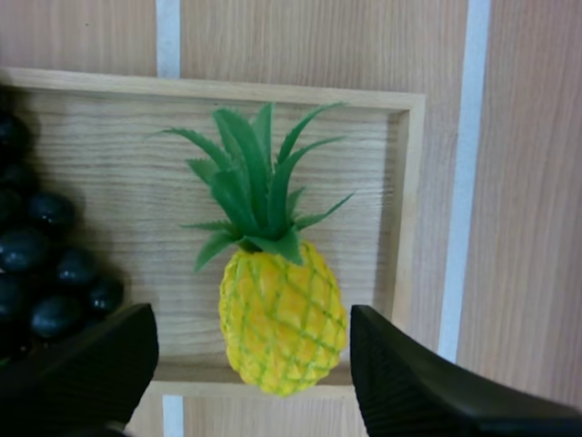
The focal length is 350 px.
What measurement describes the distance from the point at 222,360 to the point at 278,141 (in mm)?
127

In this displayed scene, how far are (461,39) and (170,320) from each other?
0.220 m

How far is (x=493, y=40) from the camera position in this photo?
187mm

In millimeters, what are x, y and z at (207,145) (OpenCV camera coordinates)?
(-33, -30, 135)

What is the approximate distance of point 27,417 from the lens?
0.204 ft

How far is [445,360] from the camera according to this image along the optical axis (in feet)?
0.248

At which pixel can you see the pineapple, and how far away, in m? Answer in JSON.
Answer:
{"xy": [283, 319], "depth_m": 0.138}

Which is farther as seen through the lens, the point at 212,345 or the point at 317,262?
the point at 212,345

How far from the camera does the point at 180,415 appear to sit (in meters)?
0.211

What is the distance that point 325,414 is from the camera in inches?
8.52

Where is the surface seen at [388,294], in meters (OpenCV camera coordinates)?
(0.051, 0.039, 0.190)

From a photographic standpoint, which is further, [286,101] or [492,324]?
[492,324]

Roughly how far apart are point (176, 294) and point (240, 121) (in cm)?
11.1

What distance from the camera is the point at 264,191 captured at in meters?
0.139

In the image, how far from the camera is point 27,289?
148mm

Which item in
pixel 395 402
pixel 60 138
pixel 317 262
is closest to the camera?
pixel 395 402

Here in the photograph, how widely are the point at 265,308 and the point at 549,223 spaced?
17.6 centimetres

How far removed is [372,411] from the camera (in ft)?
0.300
